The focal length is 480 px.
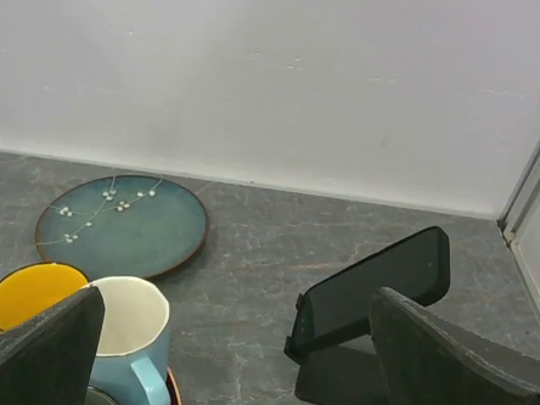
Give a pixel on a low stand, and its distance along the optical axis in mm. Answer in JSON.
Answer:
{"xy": [347, 382], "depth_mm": 457}

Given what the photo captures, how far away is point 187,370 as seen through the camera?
0.455 meters

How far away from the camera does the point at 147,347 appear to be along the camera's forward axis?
1.106ft

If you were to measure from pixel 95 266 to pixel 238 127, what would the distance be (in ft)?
0.980

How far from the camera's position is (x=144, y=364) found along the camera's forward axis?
1.102 feet

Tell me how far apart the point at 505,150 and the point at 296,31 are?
33.7cm

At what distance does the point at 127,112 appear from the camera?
71.7 cm

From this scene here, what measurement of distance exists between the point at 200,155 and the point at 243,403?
41.5 centimetres

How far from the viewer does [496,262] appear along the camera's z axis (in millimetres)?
638

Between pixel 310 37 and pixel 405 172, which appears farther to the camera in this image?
pixel 405 172

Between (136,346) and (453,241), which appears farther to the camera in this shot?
(453,241)

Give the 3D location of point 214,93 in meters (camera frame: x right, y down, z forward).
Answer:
(-0.080, -0.155, 0.686)

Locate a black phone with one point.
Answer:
(371,287)

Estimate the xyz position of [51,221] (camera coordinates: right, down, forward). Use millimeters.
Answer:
(-274, 24, 580)

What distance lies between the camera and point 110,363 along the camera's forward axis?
13.00 inches

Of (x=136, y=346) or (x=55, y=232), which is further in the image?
(x=55, y=232)

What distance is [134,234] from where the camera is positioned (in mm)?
597

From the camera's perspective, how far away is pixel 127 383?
1.127 ft

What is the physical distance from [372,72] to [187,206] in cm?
30.3
